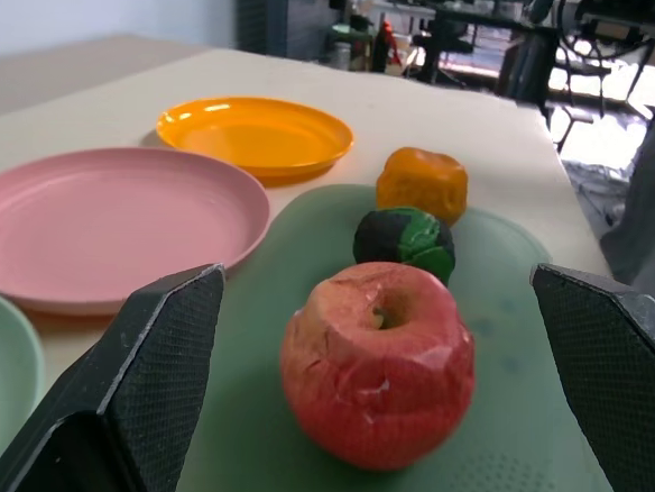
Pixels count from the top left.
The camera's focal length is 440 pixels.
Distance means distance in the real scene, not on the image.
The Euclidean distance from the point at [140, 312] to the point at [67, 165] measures 0.325 m.
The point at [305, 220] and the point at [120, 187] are 0.146 m apart.
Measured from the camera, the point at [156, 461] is 0.066 m away.
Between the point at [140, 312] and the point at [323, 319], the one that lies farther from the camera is the point at [323, 319].
